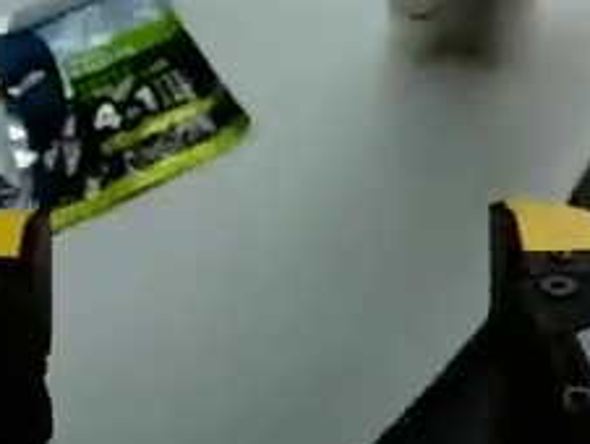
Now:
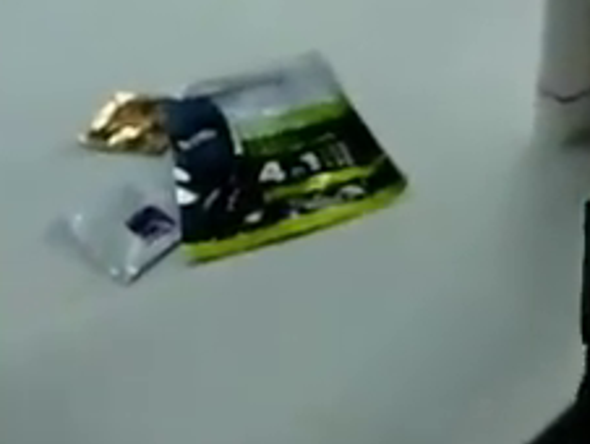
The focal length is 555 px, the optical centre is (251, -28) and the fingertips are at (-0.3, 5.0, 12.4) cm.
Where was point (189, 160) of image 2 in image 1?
[21, 110]
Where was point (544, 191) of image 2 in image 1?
[402, 122]
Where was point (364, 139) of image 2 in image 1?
[199, 66]
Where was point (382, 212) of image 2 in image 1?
[228, 157]
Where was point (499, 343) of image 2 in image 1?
[371, 305]
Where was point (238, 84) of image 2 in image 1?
[63, 8]
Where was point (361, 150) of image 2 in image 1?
[198, 79]
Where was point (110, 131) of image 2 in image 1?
out of view
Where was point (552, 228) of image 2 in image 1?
[414, 164]
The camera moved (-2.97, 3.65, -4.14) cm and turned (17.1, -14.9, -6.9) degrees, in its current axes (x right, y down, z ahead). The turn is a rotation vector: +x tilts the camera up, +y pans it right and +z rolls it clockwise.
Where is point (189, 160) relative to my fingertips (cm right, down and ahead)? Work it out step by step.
In image 1: (21, 110)
Lens distortion: large, but it has little effect on this depth
With the camera's turn undone = (21, 110) rotated by (-17.1, 14.9, 6.9) degrees = (135, 264)
Disparity in y = 264 - 160 = 104 px
Pixels from centre = 264 - (-28) = 292 px
Depth = (focal length · move down - pixels from centre · move ahead) / disparity = (555 · 3.65 - 292 · (-4.14)) / 104 = (2025.75 - (-1208.88)) / 104 = 3234.63 / 104 = 31.1 cm
Right of the camera ≈ -3.7 cm
Down from the camera ≈ 11.0 cm
Offset = (right, down, depth) - fingertips = (-3.7, 11.0, 31.1) - (-0.3, 5.0, 12.4) = (-3.4, 6.0, 18.7) cm
Between the fingers? no
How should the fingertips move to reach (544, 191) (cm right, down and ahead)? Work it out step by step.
In image 1: (402, 122)
Lens distortion: too large to triangulate
Estimated depth ≈ 23.1 cm
Right of the camera ≈ 14.4 cm
Down from the camera ≈ 10.8 cm
Offset = (right, down, depth) - fingertips = (14.4, 10.8, 23.1) - (-0.3, 5.0, 12.4) = (14.7, 5.8, 10.7) cm
Between the fingers? no
